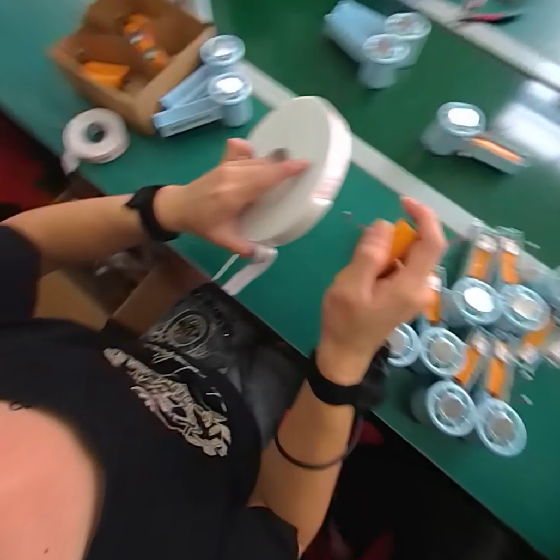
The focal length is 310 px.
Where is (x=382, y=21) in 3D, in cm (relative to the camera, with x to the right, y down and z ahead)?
(17.5, -44.2, 54.0)

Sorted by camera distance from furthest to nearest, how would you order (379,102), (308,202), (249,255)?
(379,102), (249,255), (308,202)

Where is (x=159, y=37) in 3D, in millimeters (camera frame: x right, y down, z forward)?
(-195, -391, 506)

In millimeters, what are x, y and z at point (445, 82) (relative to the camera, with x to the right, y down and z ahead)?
(411, -489, 784)

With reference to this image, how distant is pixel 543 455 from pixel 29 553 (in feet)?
2.341

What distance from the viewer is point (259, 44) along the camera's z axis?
35.71 inches

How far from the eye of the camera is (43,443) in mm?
181

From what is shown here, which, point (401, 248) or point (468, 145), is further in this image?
point (468, 145)

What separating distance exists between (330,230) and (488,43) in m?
0.468

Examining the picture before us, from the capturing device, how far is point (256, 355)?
53.7 cm

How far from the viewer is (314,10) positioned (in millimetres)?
751

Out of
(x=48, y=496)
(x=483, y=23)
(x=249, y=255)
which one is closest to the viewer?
(x=48, y=496)

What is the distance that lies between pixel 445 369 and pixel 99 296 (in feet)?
3.134

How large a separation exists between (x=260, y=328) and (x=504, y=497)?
467 millimetres

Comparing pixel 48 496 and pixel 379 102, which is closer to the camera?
pixel 48 496

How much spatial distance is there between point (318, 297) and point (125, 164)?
41.0 cm

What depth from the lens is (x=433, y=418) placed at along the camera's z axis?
38.5 centimetres

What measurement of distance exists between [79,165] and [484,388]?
27.22 inches

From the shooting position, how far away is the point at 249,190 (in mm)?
292

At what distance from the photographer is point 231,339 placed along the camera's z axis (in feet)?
1.775

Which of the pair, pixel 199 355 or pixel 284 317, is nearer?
pixel 199 355

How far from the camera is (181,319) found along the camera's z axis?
532 mm

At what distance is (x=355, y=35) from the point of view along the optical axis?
21.82 inches
